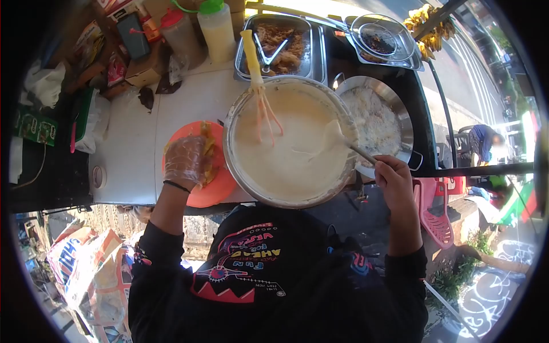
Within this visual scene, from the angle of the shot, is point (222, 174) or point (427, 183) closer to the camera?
point (222, 174)

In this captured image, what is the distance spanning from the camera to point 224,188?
411 millimetres

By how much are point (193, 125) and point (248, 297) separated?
0.413 meters

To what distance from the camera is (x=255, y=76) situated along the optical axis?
322mm

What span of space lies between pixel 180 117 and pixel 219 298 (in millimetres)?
478

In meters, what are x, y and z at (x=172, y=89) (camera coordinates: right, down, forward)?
(-0.329, -0.248, 0.415)

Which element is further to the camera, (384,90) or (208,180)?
(384,90)

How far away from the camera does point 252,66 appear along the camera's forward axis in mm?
308

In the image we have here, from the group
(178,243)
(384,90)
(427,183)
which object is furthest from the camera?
(427,183)

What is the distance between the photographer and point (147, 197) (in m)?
0.418

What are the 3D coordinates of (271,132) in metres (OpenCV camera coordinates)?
(-0.021, -0.088, 0.385)

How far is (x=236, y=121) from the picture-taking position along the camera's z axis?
1.212ft

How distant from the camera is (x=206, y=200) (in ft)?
1.316

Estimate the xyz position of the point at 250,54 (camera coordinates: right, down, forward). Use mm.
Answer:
(-62, -238, 296)

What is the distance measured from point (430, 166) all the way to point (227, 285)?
0.886m

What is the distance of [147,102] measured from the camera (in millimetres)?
417

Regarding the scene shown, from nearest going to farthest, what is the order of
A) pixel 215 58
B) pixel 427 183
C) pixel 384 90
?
pixel 215 58 → pixel 384 90 → pixel 427 183

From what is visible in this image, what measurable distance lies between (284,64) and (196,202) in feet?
1.528

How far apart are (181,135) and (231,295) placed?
0.396m

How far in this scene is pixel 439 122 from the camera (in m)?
1.950

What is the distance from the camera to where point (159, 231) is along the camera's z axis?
0.274 m

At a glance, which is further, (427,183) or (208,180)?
(427,183)

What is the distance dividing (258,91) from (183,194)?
25.9cm
